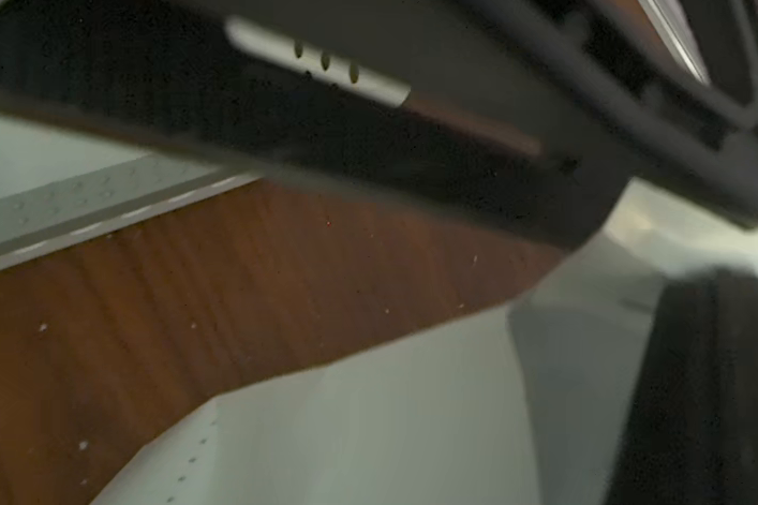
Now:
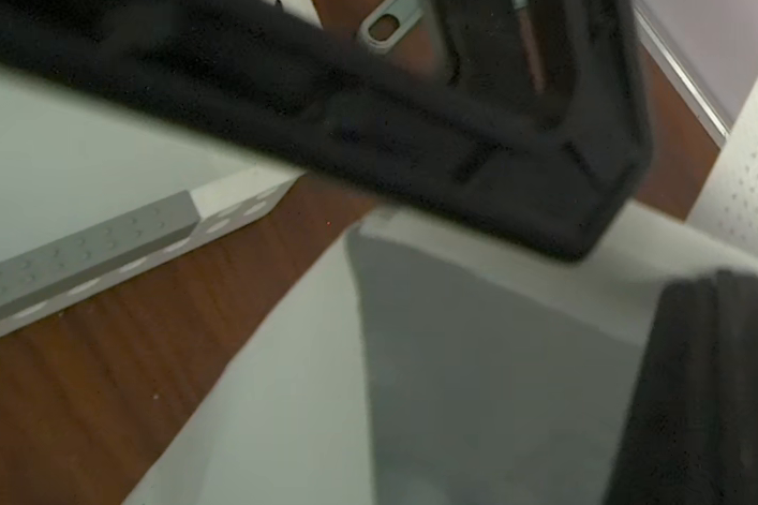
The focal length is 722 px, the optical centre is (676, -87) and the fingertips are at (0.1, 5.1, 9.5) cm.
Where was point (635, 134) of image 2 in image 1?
out of view
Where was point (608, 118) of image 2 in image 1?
out of view
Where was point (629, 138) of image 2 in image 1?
out of view
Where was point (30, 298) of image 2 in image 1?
[89, 218]
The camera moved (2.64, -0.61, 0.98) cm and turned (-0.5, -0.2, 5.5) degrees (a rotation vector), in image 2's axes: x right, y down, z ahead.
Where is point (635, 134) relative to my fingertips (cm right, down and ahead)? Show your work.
In image 1: out of view, so can't triangulate
Depth ≈ 9.6 cm
Right of the camera ≈ -0.6 cm
Down from the camera ≈ 2.7 cm
From the fingertips = (right, down, depth) - fingertips = (-0.6, 2.7, 9.6) - (0.1, 5.1, 9.5) = (-0.7, -2.4, 0.1) cm
Between the fingers? no
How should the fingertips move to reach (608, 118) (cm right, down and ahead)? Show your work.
In image 1: out of view, so can't triangulate
Depth ≈ 9.3 cm
Right of the camera = (x - centre x) · depth / focal length = (608 - 676) · 9.3 / 722 = -0.9 cm
Down from the camera = (y - centre y) · depth / focal length = (118 - (-87)) · 9.3 / 722 = 2.6 cm
From the fingertips = (right, down, depth) - fingertips = (-0.9, 2.6, 9.3) - (0.1, 5.1, 9.5) = (-1.0, -2.5, -0.2) cm
Between the fingers? no
